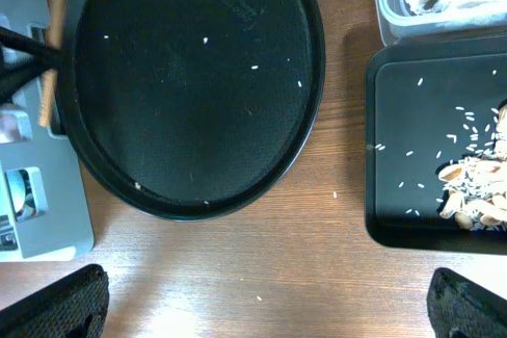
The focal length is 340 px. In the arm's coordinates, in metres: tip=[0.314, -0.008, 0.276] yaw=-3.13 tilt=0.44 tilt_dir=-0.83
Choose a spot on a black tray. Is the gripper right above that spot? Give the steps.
Black tray: pixel (412, 118)
Spot straight below the gripper: (346, 166)
Gap right in the image ≈ 0.065 m
Gap up in the image ≈ 0.051 m
Image right, in the arm's axes = (cos(yaw), sin(yaw)) = (cos(-3.13), sin(-3.13)) = (-1.000, -0.012)
Image up, in the arm's axes = (-sin(yaw), cos(yaw)) = (0.012, -1.000)
Move = gap right · image right + gap up · image up = 0.065 · (-1.000, -0.012) + 0.051 · (0.012, -1.000) = (-0.064, -0.052) m
Goal = tip + move = (0.314, -0.008) + (-0.064, -0.052) = (0.250, -0.060) m
Length of the move = √((-0.064)² + (-0.052)²) = 0.082 m
Lined up (within 0.02 m)? 0.082 ≥ 0.02, so no
